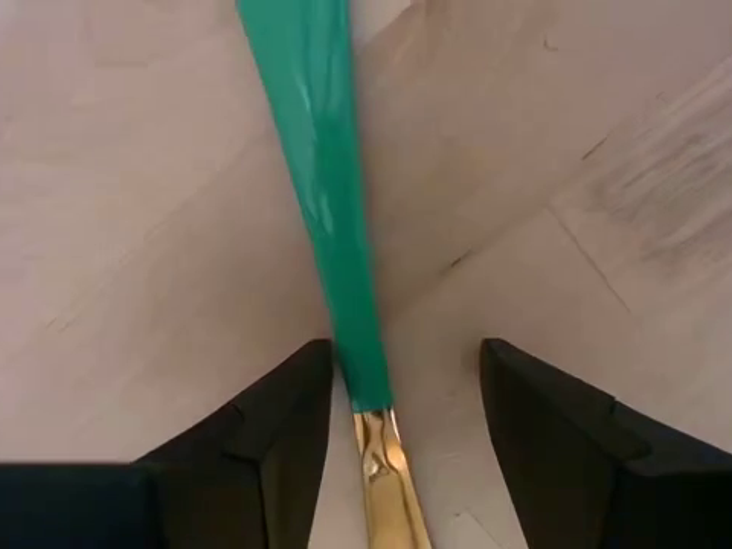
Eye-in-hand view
### If I'm looking through this camera, how far away is the spot at pixel (x=514, y=458)?
A. 40 centimetres
B. 85 centimetres
C. 19 centimetres
D. 9 centimetres
D

### For this image, is the spot at pixel (x=348, y=151) less than 7 centimetres away from the camera?
A. Yes
B. No
B

### At what distance from the camera does the spot at pixel (x=25, y=229) appear?
A. 10 centimetres
B. 21 centimetres
C. 46 centimetres
A

### I'd like the distance from the camera to the spot at pixel (x=31, y=173).
A. 10 centimetres
B. 7 centimetres
A

### Along the viewing direction, how far away is the spot at pixel (x=205, y=223)?
A. 10 centimetres
B. 19 centimetres
C. 5 centimetres
A

